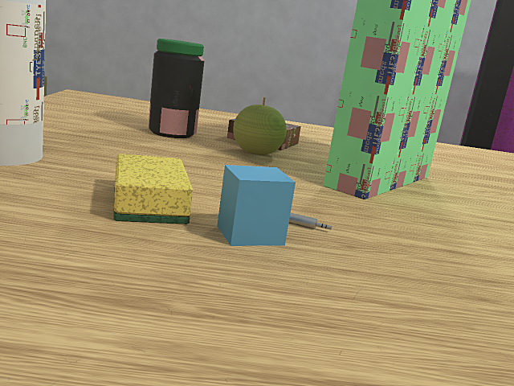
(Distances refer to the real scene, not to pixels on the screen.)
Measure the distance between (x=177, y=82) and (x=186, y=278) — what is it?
16.32 inches

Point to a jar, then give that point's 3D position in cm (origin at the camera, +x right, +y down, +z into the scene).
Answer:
(176, 88), at (-10.7, -13.7, 69.9)

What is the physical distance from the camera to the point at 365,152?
0.56m

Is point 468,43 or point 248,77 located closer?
point 468,43

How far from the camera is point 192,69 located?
27.53 inches

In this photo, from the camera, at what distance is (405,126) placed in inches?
23.60

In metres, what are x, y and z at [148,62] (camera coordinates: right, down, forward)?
(-0.776, -0.931, 3.776)

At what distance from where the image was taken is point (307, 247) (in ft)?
1.37

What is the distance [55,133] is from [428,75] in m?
0.45

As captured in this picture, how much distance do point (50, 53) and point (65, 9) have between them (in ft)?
1.13

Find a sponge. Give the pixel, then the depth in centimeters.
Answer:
(152, 190), 41.1 centimeters

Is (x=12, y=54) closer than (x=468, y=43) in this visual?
Yes

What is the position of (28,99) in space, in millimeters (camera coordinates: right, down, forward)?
(-217, -89, 502)

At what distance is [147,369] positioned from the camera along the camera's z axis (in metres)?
0.25

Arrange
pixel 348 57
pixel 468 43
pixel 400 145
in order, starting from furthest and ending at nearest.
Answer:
1. pixel 468 43
2. pixel 400 145
3. pixel 348 57

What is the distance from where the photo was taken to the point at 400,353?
291 mm

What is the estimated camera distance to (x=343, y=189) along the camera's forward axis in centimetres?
58.2

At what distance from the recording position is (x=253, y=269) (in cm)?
36.5

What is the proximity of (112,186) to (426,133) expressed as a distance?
38.8 centimetres
